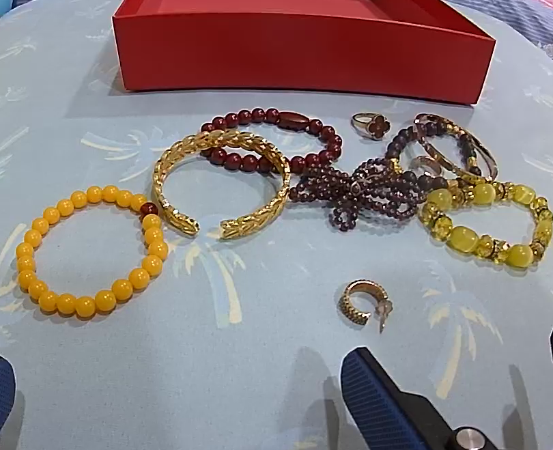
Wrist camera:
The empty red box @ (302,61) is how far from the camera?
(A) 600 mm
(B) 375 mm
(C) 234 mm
C
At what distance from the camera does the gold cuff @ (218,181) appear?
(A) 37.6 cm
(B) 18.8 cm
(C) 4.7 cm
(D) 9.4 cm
B
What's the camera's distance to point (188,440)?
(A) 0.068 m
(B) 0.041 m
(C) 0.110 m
C
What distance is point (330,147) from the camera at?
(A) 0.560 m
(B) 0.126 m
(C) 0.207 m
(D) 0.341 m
C
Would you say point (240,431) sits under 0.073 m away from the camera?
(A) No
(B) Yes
A
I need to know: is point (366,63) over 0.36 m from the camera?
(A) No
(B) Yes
A
